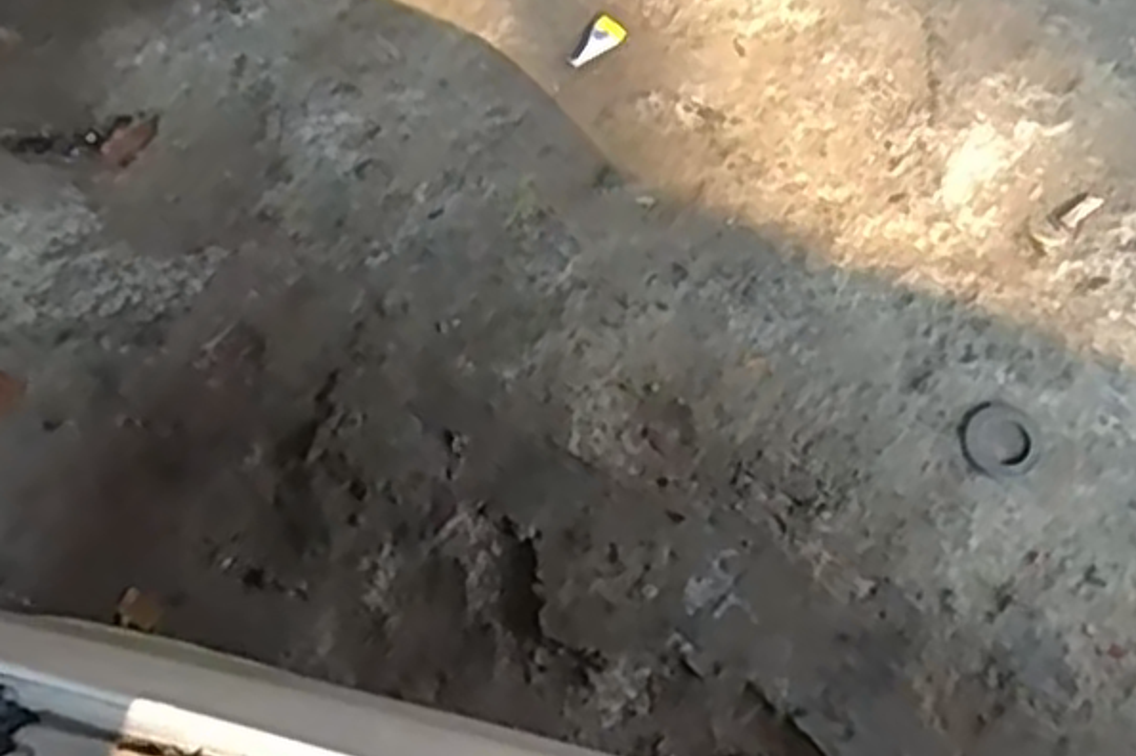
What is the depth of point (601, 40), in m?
0.90
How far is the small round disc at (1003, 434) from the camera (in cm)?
67.6
